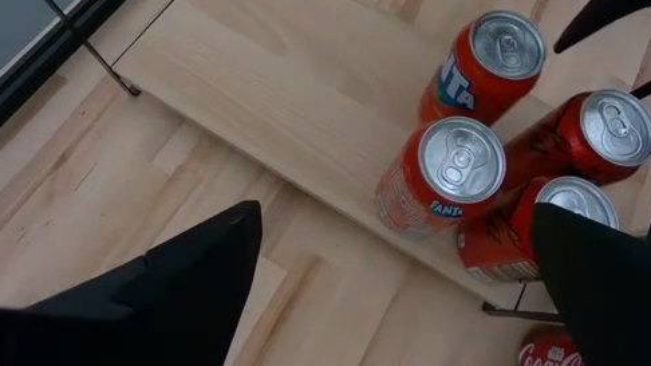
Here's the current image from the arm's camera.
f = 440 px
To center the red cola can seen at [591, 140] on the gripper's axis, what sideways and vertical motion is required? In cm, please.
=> 13.8 cm to the right, then 3.4 cm down
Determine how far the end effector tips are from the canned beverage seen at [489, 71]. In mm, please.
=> Around 207 mm
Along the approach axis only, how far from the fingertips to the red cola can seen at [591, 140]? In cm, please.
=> Around 16.7 cm
